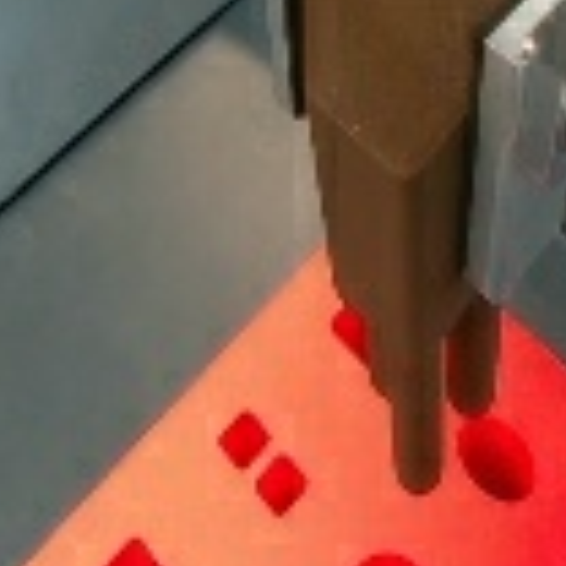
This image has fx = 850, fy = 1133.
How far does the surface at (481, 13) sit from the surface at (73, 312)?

0.399 m

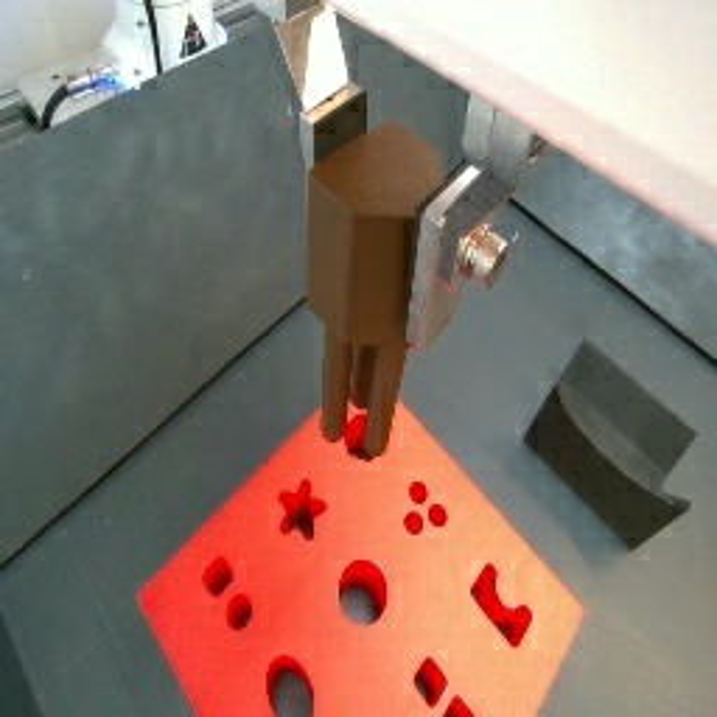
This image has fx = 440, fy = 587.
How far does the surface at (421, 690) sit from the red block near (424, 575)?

0.062 m

